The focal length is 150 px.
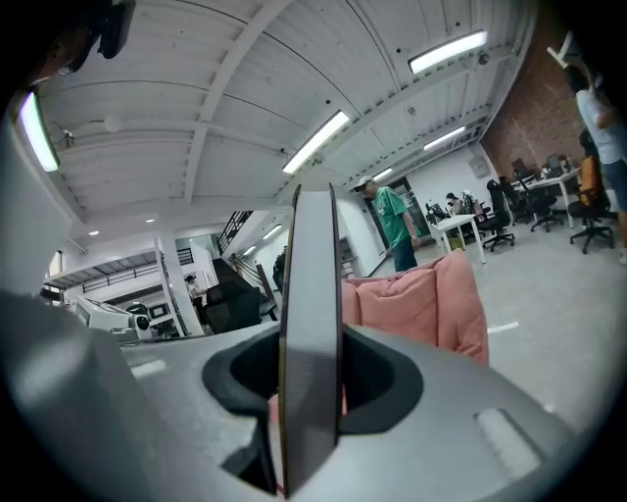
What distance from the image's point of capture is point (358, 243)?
3.762 metres

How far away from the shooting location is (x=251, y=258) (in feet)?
17.316

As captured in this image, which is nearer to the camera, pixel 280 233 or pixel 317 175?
pixel 317 175

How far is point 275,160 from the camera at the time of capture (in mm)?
2312

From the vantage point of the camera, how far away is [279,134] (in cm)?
178.4

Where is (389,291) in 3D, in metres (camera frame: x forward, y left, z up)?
(0.578, -0.318, -0.181)

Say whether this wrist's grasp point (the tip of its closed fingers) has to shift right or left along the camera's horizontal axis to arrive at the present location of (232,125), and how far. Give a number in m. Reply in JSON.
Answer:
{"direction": "left", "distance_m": 0.987}

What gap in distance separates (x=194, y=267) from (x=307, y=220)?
611.4cm

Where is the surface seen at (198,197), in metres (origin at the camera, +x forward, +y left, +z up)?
(2.218, 2.144, 0.956)

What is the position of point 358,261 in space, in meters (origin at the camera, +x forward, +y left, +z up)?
(3.606, -1.085, -0.297)

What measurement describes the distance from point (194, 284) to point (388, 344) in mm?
4826

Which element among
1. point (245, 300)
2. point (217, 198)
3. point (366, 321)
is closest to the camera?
point (366, 321)

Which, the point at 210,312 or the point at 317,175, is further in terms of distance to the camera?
the point at 317,175

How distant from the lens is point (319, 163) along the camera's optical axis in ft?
7.417

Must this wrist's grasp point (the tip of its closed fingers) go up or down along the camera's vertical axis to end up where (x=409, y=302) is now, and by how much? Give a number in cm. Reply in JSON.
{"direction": "down", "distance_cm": 15.4}

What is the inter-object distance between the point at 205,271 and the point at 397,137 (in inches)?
243.09

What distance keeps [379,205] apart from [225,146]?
7.005ft

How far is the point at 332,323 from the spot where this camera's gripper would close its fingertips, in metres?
0.034

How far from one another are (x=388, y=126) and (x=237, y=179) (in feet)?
10.080

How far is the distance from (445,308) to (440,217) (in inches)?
128.36

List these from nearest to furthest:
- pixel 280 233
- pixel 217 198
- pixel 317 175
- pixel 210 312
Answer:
pixel 210 312 < pixel 217 198 < pixel 317 175 < pixel 280 233

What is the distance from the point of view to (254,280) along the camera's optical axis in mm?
5247

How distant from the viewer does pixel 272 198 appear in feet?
11.408

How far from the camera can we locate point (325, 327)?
7.8 cm

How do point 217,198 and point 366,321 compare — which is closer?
point 366,321

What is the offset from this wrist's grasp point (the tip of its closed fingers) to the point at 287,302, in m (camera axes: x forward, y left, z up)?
(-0.023, 0.009, 0.022)

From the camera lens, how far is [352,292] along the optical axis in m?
0.723
